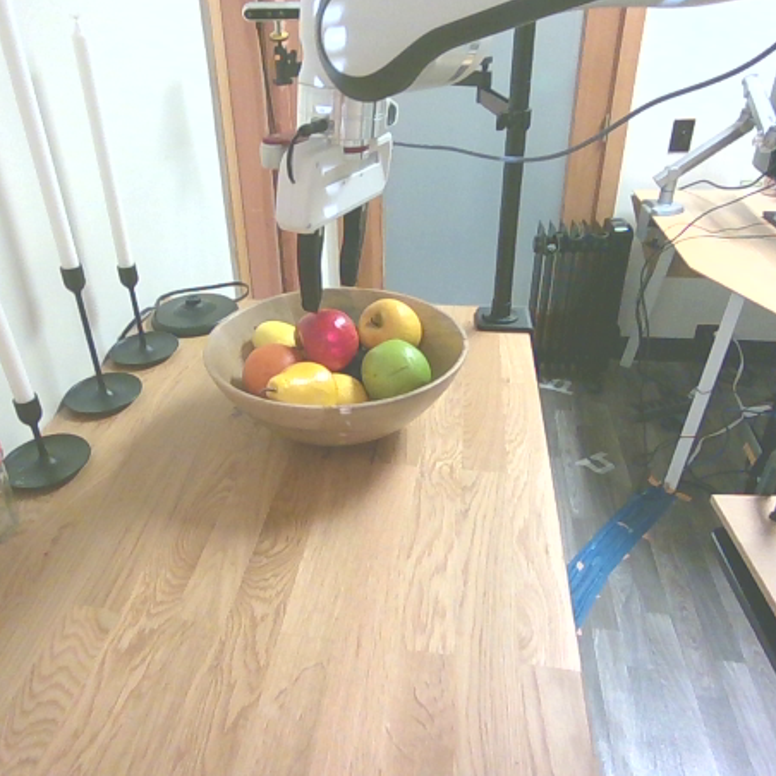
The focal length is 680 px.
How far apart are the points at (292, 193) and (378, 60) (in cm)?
15.4
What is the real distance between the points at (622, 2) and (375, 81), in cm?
17.1
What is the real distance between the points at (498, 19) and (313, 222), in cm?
24.0
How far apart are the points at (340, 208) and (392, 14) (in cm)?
22.5
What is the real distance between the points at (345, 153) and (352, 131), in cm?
2.6
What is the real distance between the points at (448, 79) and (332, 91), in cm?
10.7
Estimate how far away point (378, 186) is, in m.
0.763
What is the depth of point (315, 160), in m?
0.615
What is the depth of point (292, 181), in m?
0.620
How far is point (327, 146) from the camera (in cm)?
63.3
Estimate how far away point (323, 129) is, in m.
0.640
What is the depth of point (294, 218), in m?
0.631
